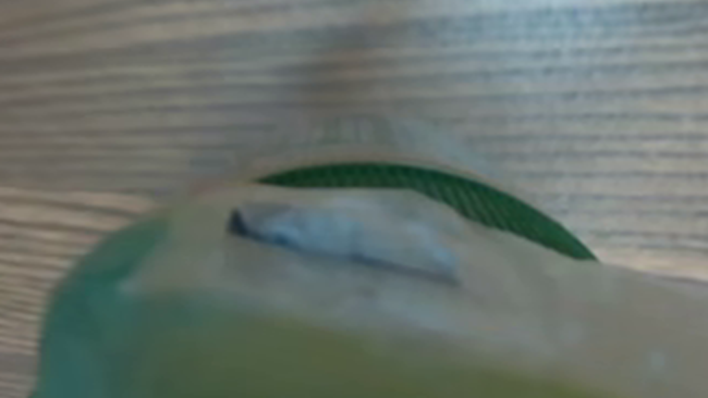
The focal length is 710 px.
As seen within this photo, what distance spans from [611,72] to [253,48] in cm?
13.2

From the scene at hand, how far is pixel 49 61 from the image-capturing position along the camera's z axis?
0.272m

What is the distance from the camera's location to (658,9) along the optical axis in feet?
0.815

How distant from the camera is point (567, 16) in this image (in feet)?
0.826

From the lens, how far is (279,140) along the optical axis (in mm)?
272

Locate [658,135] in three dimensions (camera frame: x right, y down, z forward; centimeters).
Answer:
(11.3, -2.4, 25.9)

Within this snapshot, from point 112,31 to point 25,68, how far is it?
0.039m

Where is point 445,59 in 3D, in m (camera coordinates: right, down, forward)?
(0.034, -0.052, 0.259)

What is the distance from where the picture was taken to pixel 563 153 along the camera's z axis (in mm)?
263

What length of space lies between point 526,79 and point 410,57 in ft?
0.142

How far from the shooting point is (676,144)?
25.9 centimetres

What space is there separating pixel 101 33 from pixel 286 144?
82mm

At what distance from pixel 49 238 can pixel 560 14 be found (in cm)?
21.8

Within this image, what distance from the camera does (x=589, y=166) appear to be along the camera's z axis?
26.4cm

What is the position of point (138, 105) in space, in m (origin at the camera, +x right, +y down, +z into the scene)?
(-0.083, -0.037, 0.273)

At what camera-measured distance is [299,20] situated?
0.260 m

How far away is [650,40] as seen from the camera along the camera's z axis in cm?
25.1
